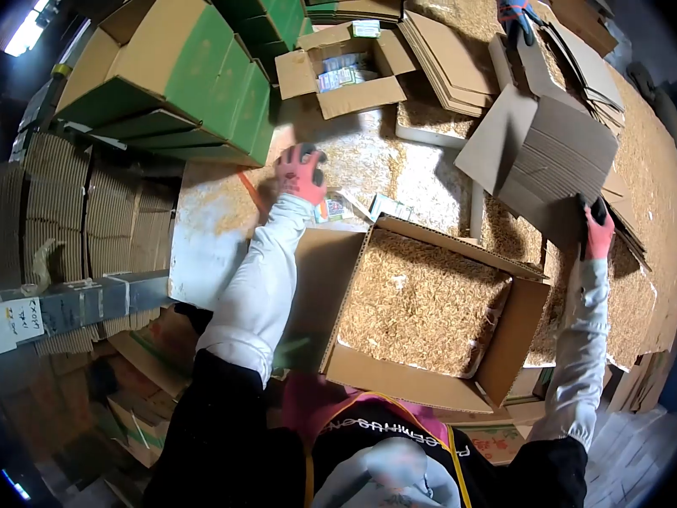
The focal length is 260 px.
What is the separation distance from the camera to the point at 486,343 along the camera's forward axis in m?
0.352

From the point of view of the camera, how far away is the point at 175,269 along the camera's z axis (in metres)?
0.626

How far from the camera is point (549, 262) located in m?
0.451

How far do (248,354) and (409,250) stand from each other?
256mm

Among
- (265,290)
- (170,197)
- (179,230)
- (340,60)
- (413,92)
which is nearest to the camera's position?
(265,290)

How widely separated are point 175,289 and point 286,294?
469 millimetres

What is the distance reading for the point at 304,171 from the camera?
16.08 inches

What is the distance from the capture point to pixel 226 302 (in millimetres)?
306

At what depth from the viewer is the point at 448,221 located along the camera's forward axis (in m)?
0.554

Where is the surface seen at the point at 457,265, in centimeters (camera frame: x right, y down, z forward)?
(17.5, 1.6, 35.4)

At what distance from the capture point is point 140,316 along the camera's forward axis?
2.288 ft

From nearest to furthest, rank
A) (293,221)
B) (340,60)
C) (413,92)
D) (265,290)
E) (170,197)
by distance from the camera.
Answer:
(265,290) → (293,221) → (413,92) → (340,60) → (170,197)

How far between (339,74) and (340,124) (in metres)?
0.138

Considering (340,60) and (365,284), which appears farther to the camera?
(340,60)

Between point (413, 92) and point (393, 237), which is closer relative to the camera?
point (393, 237)

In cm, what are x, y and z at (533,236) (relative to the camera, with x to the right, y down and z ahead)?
(43.8, -3.8, 46.2)

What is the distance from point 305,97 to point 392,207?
13.85 inches

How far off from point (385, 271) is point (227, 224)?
0.427m

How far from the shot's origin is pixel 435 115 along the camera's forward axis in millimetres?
477

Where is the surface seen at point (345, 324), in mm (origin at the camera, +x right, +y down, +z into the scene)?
(10, 104, 373)

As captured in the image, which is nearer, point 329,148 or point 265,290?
point 265,290

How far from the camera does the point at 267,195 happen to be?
24.30 inches

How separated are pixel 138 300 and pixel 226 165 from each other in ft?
1.351
